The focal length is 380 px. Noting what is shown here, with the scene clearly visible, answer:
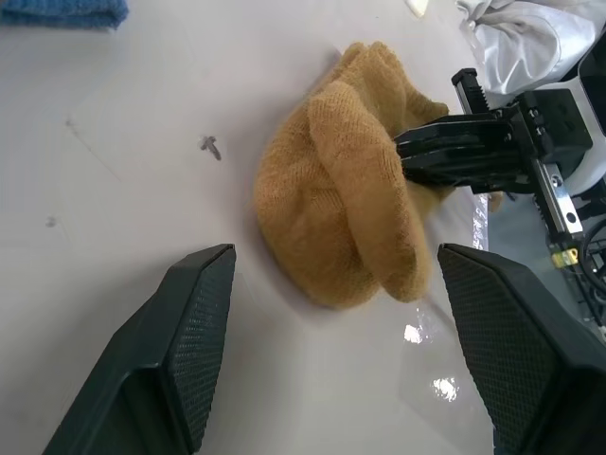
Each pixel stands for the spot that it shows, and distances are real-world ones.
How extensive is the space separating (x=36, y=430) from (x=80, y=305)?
0.024 metres

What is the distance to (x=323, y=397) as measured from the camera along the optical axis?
117 millimetres

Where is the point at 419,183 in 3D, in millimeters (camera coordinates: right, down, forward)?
(64, -25, 206)

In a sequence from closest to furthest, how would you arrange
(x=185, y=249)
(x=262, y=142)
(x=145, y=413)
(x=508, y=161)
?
1. (x=145, y=413)
2. (x=185, y=249)
3. (x=262, y=142)
4. (x=508, y=161)

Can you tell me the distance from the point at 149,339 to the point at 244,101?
10.4 cm

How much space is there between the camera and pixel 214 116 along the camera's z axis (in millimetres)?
129

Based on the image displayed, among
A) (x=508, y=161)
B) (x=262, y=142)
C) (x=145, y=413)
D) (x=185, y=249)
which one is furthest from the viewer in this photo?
(x=508, y=161)

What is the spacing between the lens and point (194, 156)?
118 millimetres

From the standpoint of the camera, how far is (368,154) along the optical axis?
4.56 inches

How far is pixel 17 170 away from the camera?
0.083 meters

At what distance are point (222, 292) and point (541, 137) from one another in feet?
0.539

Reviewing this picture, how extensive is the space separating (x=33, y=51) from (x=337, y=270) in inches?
4.12

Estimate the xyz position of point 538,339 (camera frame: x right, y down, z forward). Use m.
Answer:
(0.038, 0.018, 0.060)

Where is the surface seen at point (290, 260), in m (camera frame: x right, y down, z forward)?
(-0.004, 0.010, 0.124)

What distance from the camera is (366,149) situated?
117mm

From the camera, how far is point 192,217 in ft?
0.358

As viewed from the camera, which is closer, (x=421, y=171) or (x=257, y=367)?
(x=257, y=367)

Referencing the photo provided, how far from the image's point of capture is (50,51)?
98 millimetres

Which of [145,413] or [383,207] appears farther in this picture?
[383,207]

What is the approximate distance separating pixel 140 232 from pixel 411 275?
77 millimetres

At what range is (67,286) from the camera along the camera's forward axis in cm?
8.1

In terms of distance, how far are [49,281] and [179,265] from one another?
2.7 cm

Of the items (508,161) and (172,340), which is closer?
(172,340)
